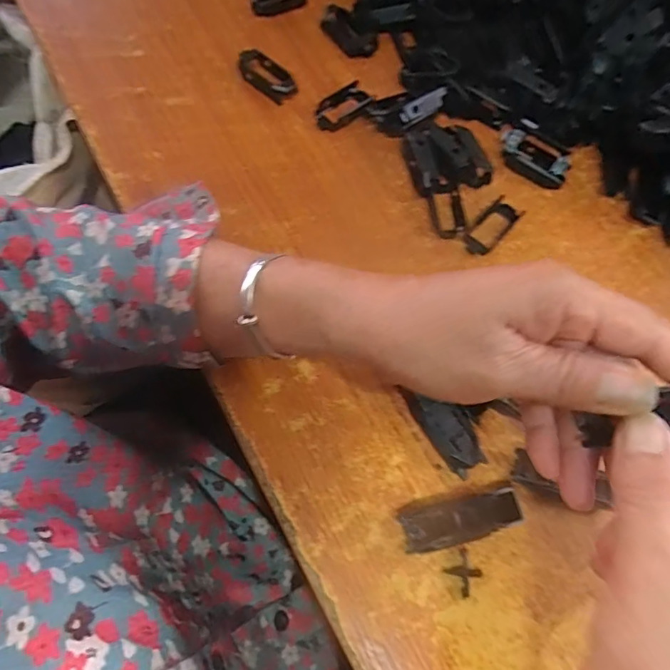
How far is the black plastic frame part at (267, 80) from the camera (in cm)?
37.0
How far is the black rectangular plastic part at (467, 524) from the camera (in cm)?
26.3
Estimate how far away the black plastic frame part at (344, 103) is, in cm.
37.2
